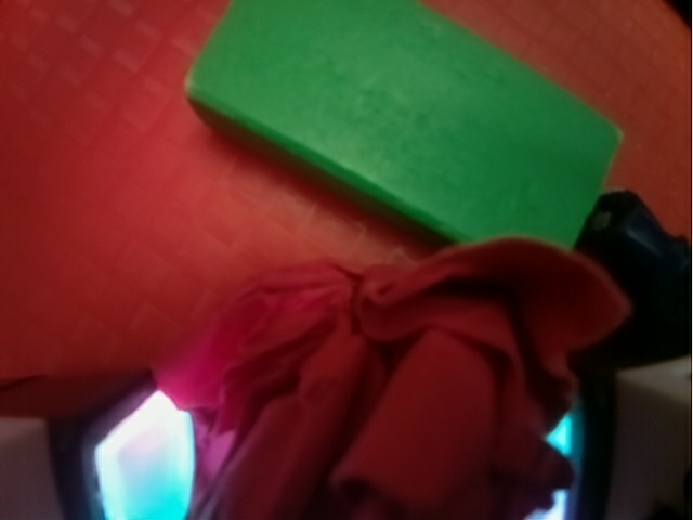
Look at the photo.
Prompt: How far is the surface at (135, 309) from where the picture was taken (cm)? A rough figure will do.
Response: 6 cm.

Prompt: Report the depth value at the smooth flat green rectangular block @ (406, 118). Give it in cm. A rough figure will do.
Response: 5 cm.

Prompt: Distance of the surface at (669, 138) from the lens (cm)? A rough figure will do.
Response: 7 cm.

